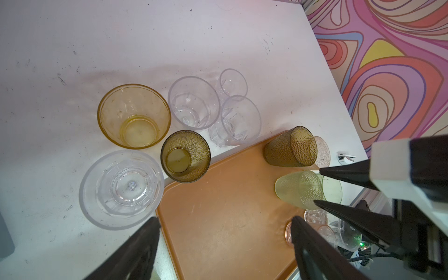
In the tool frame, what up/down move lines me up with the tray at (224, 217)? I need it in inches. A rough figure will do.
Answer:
down 7 inches
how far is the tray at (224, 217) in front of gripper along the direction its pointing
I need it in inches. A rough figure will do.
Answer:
6 inches
